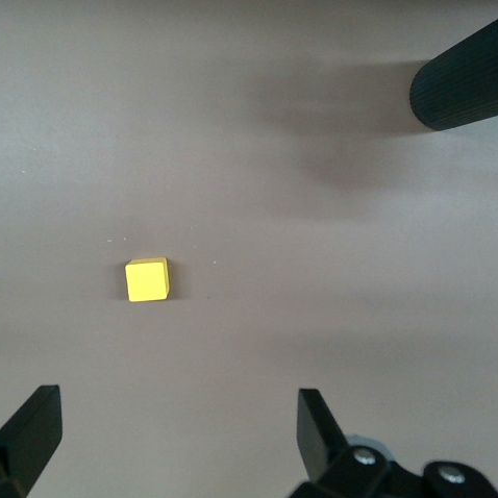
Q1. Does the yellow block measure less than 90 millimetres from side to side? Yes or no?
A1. yes

